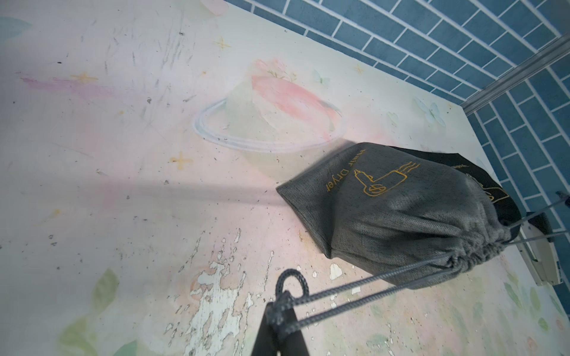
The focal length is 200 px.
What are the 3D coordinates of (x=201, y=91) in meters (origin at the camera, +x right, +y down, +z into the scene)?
(-0.108, -0.130, 0.279)

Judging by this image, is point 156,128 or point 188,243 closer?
point 188,243

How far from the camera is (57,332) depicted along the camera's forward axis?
0.496 feet

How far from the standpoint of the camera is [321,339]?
224 millimetres

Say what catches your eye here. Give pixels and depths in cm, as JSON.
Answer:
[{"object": "grey pouch", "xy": [395, 215], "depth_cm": 19.0}]

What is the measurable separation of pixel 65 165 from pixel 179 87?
15.0 cm

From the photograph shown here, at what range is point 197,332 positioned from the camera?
0.604 feet

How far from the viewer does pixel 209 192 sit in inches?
9.21

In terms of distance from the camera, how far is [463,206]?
16.7 centimetres

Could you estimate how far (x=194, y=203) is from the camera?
223 mm

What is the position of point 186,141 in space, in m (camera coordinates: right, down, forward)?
(-0.113, -0.056, 0.244)

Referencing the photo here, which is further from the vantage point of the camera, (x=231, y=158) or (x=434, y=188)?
(x=231, y=158)

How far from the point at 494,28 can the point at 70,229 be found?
2.789 ft

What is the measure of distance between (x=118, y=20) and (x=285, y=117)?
0.255 meters

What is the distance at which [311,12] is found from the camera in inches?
16.05

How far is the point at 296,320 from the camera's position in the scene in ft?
0.239

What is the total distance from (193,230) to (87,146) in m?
0.133
